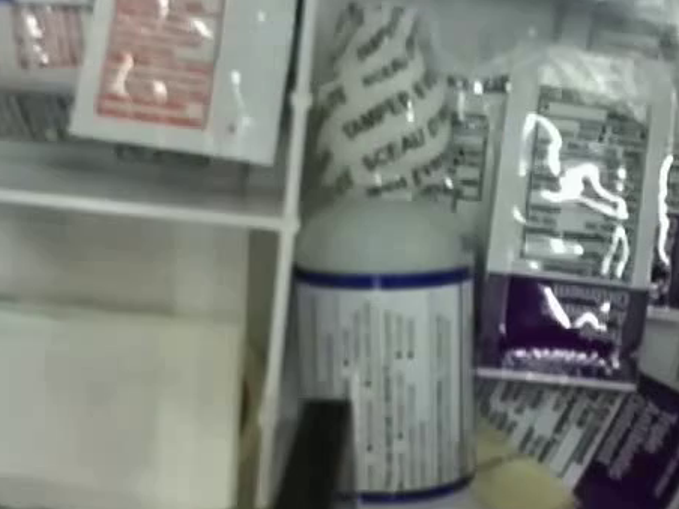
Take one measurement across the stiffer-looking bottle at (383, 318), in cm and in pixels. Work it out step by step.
True size ≈ 9.3 cm
Edge pixels: (381, 505), (387, 2)
Apparent size = sqrt((387 - 381)^2 + (505 - 2)^2) = 503 px
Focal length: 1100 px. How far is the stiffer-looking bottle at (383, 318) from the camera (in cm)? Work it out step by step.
Depth = focal length * true size / apparent size = 1100 * 9.3 / 503 = 20.3 cm
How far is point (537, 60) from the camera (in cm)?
21.3
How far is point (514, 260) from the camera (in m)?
0.219
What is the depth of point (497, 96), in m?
0.214
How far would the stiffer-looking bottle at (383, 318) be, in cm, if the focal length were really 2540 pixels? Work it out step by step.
Depth = focal length * true size / apparent size = 2540 * 9.3 / 503 = 47.0 cm
